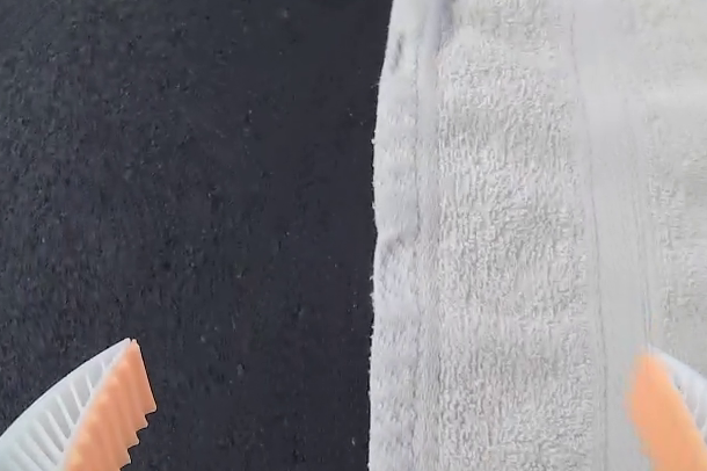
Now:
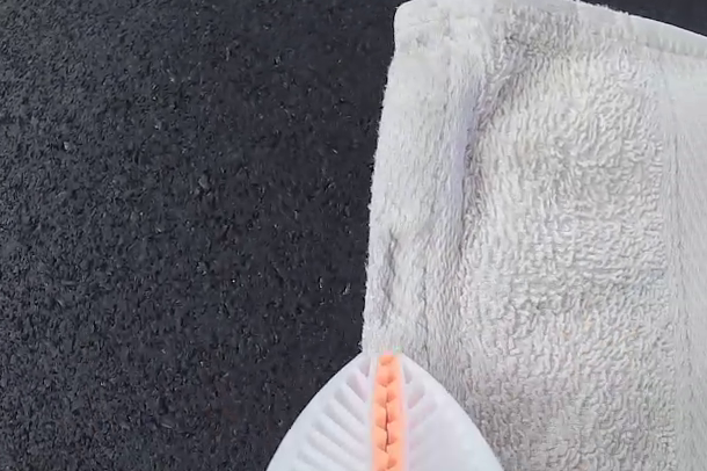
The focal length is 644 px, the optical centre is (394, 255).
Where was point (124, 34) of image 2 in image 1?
out of view
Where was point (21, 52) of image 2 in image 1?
out of view
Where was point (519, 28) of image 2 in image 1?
out of view
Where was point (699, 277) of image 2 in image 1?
[575, 88]
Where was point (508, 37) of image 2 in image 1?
out of view
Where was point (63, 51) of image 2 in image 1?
out of view
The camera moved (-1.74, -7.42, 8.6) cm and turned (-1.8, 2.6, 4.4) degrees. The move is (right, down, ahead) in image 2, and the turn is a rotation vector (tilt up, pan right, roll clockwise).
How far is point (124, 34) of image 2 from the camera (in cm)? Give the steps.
Match in image 1: out of view, so can't triangulate
Depth by eye: about 13.3 cm
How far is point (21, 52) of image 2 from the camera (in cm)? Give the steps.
Match in image 1: out of view, so can't triangulate
Depth by eye: about 13.1 cm
